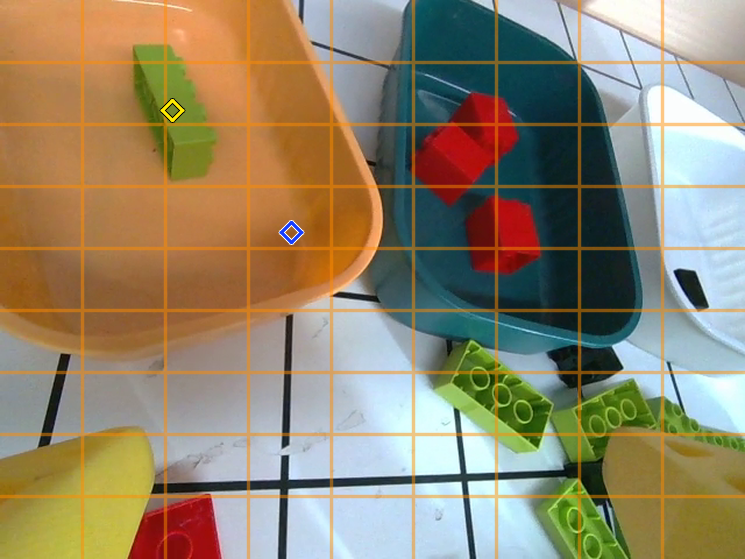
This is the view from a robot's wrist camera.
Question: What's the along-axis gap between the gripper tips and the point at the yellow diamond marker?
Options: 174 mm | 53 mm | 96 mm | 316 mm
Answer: 174 mm

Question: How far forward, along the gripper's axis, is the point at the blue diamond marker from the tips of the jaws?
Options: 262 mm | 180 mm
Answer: 180 mm

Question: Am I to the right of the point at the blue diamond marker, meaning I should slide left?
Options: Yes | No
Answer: Yes

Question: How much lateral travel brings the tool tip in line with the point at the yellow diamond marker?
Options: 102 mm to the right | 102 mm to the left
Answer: 102 mm to the left

